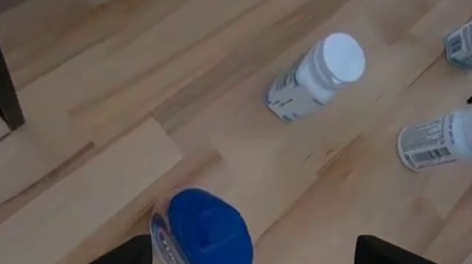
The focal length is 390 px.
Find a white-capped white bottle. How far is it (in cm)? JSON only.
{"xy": [332, 66], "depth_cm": 28.4}
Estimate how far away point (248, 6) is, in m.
0.363
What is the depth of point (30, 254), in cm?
26.9
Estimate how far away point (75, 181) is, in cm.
28.6
